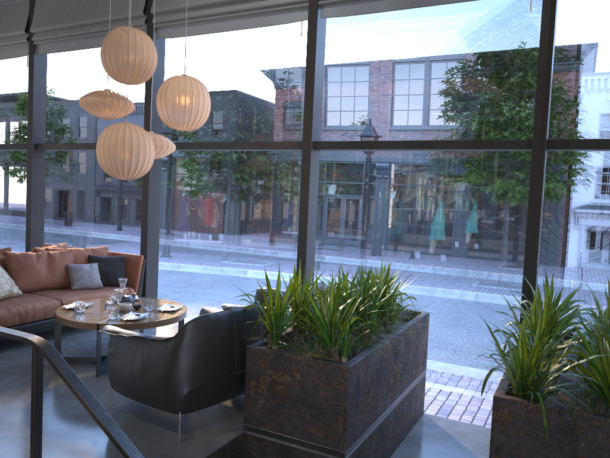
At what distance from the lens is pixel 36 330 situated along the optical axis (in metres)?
4.89

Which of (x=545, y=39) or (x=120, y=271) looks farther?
(x=120, y=271)

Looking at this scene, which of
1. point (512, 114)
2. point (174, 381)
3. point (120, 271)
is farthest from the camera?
point (120, 271)

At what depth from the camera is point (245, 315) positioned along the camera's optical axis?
3496 mm

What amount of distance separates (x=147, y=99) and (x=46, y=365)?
311 centimetres

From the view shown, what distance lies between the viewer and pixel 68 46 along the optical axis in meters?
6.66

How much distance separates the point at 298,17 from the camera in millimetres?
5154

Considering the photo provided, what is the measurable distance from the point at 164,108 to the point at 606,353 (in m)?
3.63

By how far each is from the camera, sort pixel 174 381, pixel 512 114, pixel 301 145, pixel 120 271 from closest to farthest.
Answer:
1. pixel 174 381
2. pixel 512 114
3. pixel 301 145
4. pixel 120 271

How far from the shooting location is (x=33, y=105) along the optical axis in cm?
696

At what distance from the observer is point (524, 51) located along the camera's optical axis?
4.39 meters

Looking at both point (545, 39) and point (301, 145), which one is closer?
point (545, 39)

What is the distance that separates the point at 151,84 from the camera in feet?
19.7

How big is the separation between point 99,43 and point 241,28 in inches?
81.6

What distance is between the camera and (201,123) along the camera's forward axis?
4.60 metres

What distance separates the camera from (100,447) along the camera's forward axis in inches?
119

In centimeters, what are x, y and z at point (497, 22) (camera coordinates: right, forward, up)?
(163, 448, 175)

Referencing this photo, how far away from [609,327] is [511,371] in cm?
146

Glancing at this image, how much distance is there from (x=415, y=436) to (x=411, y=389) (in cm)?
37

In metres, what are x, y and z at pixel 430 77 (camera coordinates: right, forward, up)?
(1.13, 4.75, 1.36)

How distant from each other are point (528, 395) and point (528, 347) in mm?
699

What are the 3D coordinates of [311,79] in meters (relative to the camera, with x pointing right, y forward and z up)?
(0.06, 5.07, 1.43)
